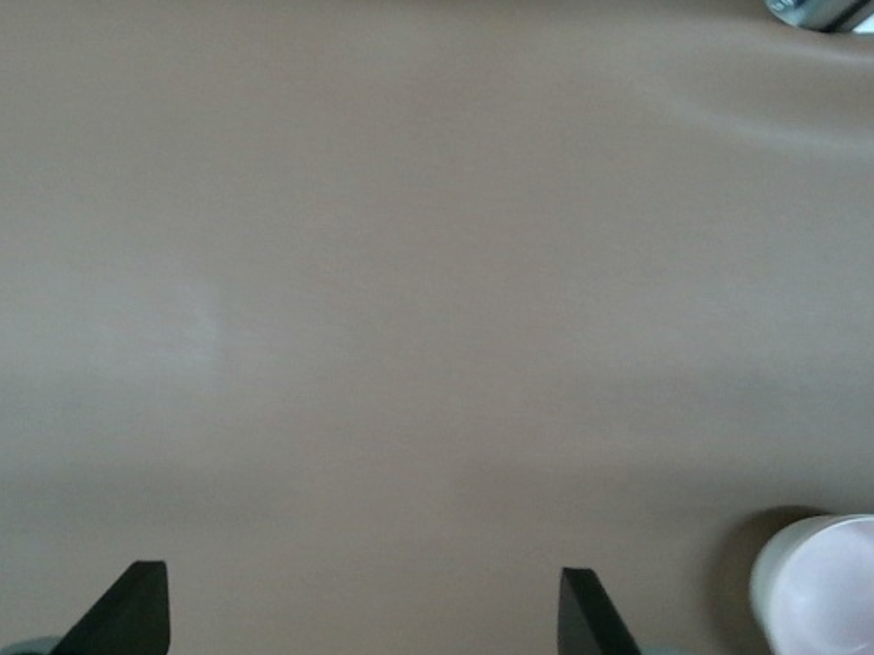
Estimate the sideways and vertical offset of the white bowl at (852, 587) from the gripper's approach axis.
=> Move 30.0 cm right and 11.2 cm down.
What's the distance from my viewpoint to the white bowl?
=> Somewhere near 42.7 cm.
